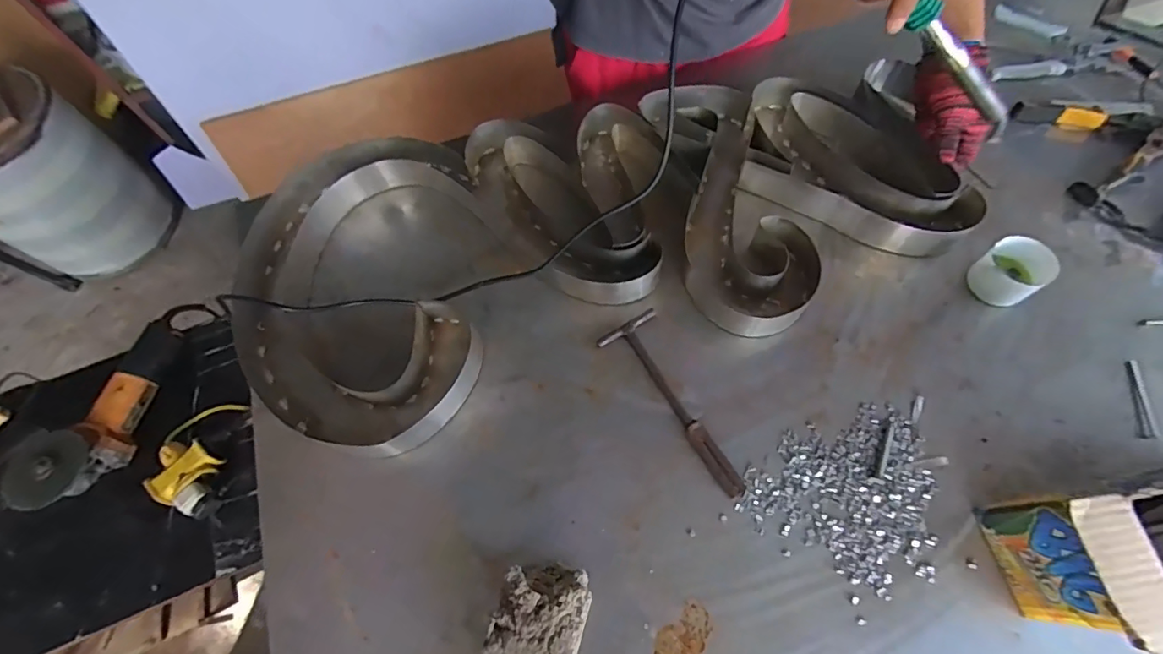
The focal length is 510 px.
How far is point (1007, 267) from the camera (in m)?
0.567
